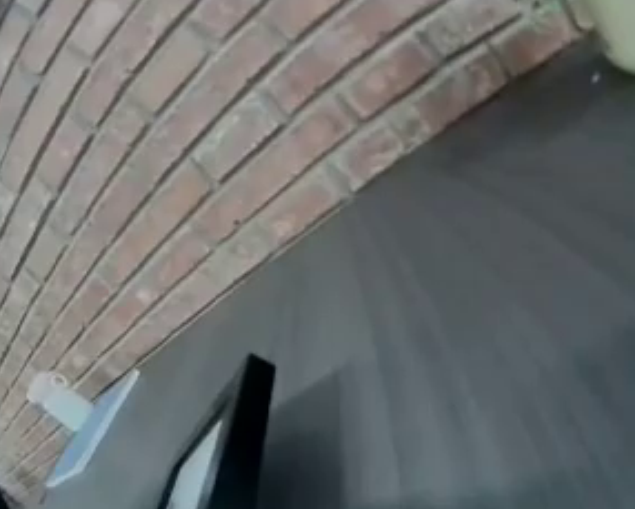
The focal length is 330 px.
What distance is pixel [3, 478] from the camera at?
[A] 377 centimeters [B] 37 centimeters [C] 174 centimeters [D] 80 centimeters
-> [D]
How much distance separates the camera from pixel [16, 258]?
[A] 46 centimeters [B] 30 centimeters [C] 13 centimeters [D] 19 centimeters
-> [A]
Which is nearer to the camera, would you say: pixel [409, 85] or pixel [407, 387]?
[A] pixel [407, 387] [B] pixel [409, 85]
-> [A]
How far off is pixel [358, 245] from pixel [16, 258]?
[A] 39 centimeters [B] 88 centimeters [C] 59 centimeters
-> [C]
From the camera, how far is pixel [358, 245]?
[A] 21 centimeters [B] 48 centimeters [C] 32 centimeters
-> [C]
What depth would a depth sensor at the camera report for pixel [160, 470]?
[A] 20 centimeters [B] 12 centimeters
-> [A]
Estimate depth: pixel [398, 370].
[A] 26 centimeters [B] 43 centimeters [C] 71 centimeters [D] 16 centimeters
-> [D]
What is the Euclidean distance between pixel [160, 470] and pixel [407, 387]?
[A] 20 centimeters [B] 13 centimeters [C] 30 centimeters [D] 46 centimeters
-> [A]
